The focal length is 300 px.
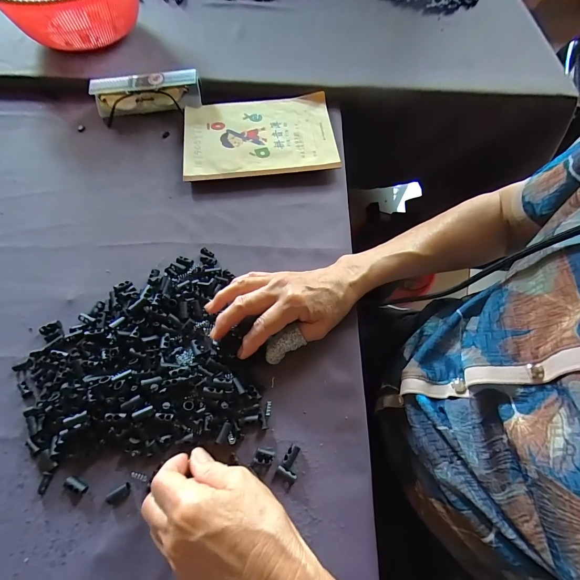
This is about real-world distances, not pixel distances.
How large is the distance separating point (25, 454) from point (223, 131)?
1.409 feet

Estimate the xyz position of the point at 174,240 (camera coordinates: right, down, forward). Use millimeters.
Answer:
(-140, -60, 369)

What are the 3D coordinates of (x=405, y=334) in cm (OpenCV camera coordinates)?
(15.5, 6.0, 40.5)

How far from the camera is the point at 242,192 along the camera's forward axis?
402 mm

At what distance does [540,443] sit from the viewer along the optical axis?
18.9 centimetres

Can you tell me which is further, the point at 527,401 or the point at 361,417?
the point at 361,417

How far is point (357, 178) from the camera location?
0.66 meters

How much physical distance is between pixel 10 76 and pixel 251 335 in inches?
22.97

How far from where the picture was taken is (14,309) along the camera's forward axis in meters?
0.33

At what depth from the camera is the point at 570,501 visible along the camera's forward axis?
0.533 feet

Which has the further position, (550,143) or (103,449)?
(550,143)

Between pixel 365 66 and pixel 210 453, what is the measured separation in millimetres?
872

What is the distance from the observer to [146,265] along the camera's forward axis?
0.35 m

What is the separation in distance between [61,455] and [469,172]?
2.574 feet

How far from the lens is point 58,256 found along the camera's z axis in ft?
1.18

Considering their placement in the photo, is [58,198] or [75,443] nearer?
[75,443]

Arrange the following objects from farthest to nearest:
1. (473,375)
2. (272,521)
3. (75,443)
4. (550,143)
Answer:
(550,143), (75,443), (473,375), (272,521)

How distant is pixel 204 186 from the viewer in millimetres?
398

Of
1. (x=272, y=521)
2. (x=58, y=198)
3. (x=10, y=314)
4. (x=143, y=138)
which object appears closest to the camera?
(x=272, y=521)

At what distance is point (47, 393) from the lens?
278 mm

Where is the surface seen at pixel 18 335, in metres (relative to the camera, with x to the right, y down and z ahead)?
(-0.284, 0.048, 0.316)

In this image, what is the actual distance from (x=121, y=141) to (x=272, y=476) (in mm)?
472

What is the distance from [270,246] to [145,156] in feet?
0.75
